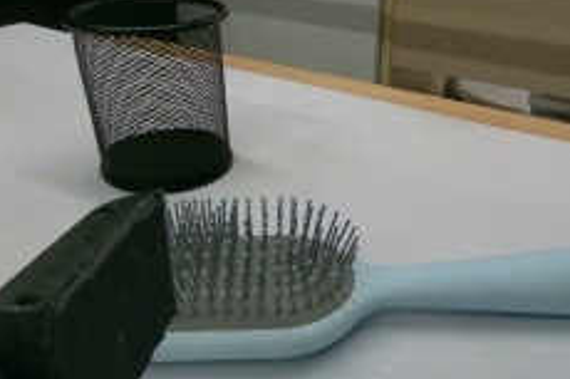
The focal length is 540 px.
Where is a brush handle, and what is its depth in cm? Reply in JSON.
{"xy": [548, 283], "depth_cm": 22.2}
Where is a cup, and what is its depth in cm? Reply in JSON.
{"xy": [147, 38], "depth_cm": 27.2}
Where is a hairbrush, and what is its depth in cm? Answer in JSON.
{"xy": [278, 288], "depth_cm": 21.0}
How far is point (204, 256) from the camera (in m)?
0.220
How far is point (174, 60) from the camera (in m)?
0.285
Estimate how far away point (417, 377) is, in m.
0.204
